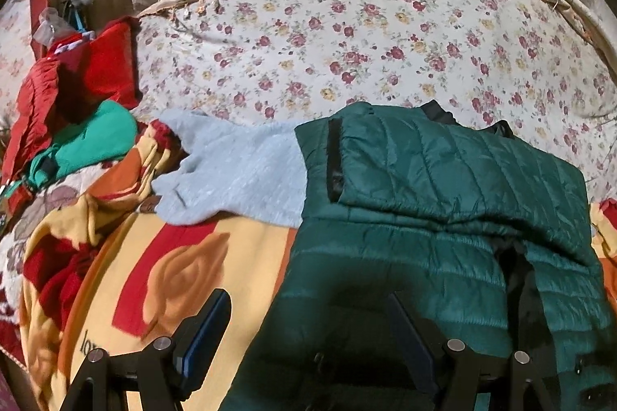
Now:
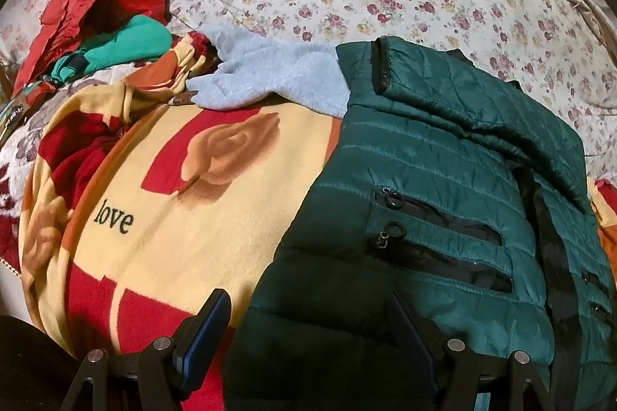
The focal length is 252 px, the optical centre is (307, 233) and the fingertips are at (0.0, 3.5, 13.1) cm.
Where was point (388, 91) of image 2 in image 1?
[342, 198]
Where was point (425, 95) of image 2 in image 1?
[385, 197]
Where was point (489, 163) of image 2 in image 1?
[468, 264]
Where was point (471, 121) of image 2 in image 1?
[445, 216]
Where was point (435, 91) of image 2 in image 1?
[400, 184]
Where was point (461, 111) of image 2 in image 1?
[433, 206]
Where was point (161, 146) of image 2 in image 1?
[126, 275]
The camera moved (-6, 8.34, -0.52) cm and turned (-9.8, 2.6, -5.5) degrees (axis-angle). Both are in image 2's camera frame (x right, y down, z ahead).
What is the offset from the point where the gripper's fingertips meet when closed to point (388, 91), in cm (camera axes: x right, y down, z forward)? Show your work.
Same point in image 1: (342, 198)
Lens distortion: too large to triangulate
Estimated depth: about 22.9 cm
Right of the camera: about 8.6 cm
Down from the camera: about -15.2 cm
From the fingertips = (right, down, depth) - fingertips = (8.6, -15.2, 22.9) - (0.0, 3.5, 13.1) = (8.6, -18.7, 9.8) cm
If I closed now, would that point be between the fingertips? no
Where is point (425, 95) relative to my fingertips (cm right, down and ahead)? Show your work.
Same point in image 1: (385, 197)
Lens distortion: too large to triangulate
Estimated depth: about 22.0 cm
Right of the camera: about 12.6 cm
Down from the camera: about -14.8 cm
From the fingertips = (right, down, depth) - fingertips = (12.6, -14.8, 22.0) - (0.0, 3.5, 13.1) = (12.6, -18.3, 8.9) cm
If I closed now, would that point be between the fingertips? no
